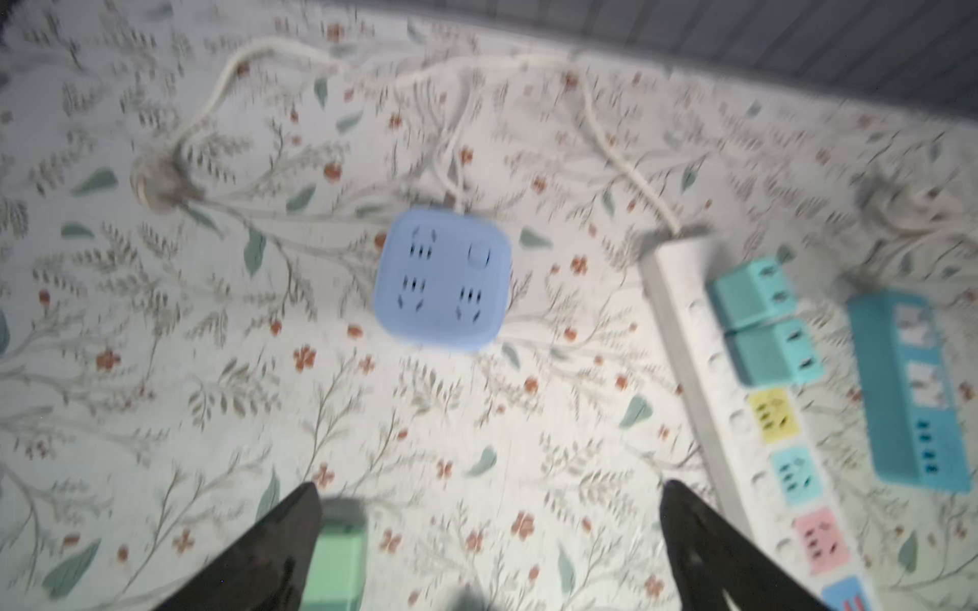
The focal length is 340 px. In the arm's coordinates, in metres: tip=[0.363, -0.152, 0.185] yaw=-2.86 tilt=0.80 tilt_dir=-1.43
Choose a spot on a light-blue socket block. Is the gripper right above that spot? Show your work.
Light-blue socket block: pixel (894, 332)
Spot straight below the gripper: (454, 456)
Offset right in the picture ≈ 0.383 m
Offset up in the picture ≈ 0.091 m
Picture right, in the arm's axes = (cos(yaw), sin(yaw)) = (cos(-2.86), sin(-2.86)) = (-0.961, -0.278)
Picture up, in the arm's axes = (-sin(yaw), cos(yaw)) = (0.278, -0.961)
Move = offset right · picture right + offset up · picture up = 0.383 · (-0.961, -0.278) + 0.091 · (0.278, -0.961) = (-0.343, -0.194) m
Target = tip + move = (0.363, -0.152) + (-0.343, -0.194) = (0.020, -0.346) m
Distance to move = √((-0.343)² + (-0.194)²) = 0.394 m
Lined up (within 0.02 m)? 0.394 ≥ 0.02, so no
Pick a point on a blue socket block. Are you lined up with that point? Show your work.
Blue socket block: pixel (752, 296)
Spot straight below the gripper: (454, 456)
Offset right in the picture ≈ 0.206 m
Offset up in the picture ≈ 0.101 m
Picture right, in the arm's axes = (cos(yaw), sin(yaw)) = (cos(-2.86), sin(-2.86)) = (-0.961, -0.278)
Picture up, in the arm's axes = (-sin(yaw), cos(yaw)) = (0.278, -0.961)
Move = offset right · picture right + offset up · picture up = 0.206 · (-0.961, -0.278) + 0.101 · (0.278, -0.961) = (-0.170, -0.154) m
Target = tip + move = (0.363, -0.152) + (-0.170, -0.154) = (0.193, -0.306) m
Distance to move = √((-0.170)² + (-0.154)²) = 0.229 m
Lined up (within 0.02 m)? 0.229 ≥ 0.02, so no
